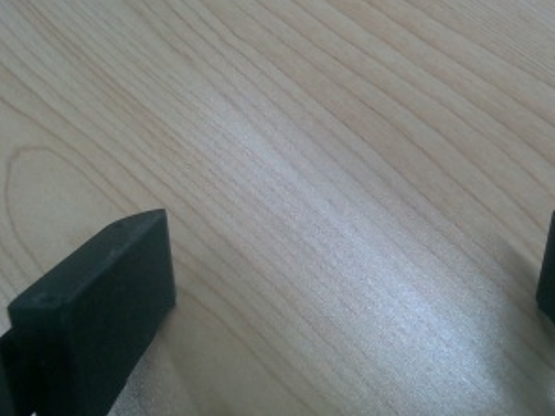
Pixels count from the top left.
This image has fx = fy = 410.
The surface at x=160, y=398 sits 93 millimeters from the camera.
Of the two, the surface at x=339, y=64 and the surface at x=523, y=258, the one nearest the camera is the surface at x=523, y=258.
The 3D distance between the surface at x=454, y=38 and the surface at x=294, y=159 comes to 73 millimeters.
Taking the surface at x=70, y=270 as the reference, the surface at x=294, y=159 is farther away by 51 millimeters.
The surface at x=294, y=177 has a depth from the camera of 115 millimeters.
